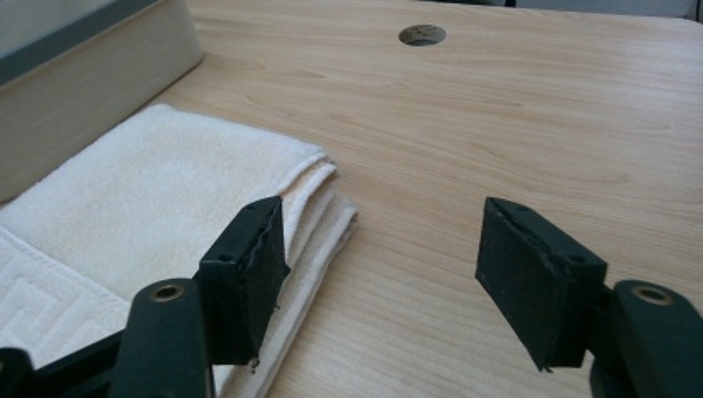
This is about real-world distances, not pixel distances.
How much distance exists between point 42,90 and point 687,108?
469 millimetres

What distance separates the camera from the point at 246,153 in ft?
0.64

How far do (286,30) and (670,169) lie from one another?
0.38 m

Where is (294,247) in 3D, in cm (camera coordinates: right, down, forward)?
(-2.7, 2.4, 17.4)

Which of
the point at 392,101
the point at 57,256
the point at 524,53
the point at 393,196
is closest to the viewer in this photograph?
the point at 57,256

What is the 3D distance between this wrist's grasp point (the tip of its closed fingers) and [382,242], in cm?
10.1

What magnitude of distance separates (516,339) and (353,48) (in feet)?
1.02

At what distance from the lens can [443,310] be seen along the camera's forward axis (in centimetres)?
18.0

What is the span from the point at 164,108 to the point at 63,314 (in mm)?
134

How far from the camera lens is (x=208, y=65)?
0.39 metres

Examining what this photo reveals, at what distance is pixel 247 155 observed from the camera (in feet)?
0.64

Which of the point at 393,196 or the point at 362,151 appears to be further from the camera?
the point at 362,151

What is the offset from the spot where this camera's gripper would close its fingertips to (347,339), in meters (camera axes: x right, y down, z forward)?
(-0.011, 0.062, 0.064)

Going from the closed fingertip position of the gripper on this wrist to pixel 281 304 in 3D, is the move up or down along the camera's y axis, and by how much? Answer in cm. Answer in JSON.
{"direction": "down", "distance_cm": 4.4}

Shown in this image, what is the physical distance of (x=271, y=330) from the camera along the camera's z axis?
16.6cm

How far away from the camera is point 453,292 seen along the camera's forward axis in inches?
7.33

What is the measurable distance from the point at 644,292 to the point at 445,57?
12.53 inches

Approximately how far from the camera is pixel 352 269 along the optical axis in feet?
0.66

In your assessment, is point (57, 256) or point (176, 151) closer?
point (57, 256)

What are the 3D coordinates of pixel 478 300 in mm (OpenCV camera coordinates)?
(64, 52, 181)

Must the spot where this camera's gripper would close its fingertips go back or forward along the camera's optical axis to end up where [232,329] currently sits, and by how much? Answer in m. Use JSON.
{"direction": "back", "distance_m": 0.041}

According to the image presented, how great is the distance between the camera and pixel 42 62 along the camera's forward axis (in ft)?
0.84

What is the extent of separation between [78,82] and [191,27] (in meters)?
0.12

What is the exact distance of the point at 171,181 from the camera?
0.646 ft

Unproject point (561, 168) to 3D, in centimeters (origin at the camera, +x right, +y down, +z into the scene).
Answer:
(13.7, -2.0, 23.4)

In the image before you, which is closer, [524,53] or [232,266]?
[232,266]

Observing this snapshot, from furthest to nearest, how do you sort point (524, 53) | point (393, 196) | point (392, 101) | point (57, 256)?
1. point (524, 53)
2. point (392, 101)
3. point (393, 196)
4. point (57, 256)
